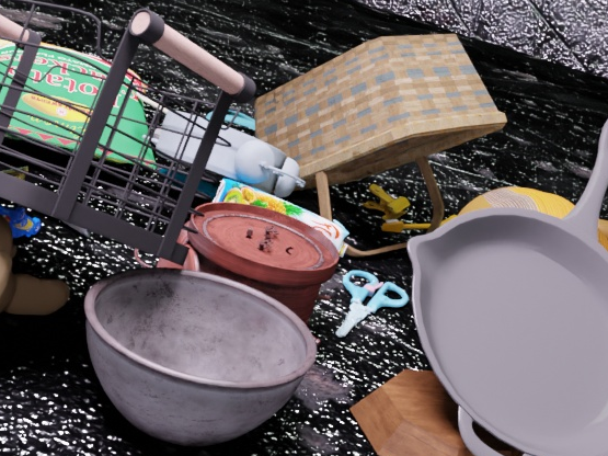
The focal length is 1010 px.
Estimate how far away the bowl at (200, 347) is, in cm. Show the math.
Opposite edges: (87, 350), (316, 350)
Real size across the line of sight: about 14.3 cm
Size in pixels = 316 - 87 = 229 px
Distance from the camera = focal length * real size / size in pixels = 1010 * 14.3 / 229 = 63.1 cm
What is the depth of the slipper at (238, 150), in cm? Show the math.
Opposite edges: (159, 122), (306, 171)
Real size across the line of sight: about 18.2 cm
Size in pixels = sqrt((306 - 159)^2 + (171 - 122)^2) = 155 px
Distance from the camera = focal length * real size / size in pixels = 1010 * 18.2 / 155 = 118.6 cm
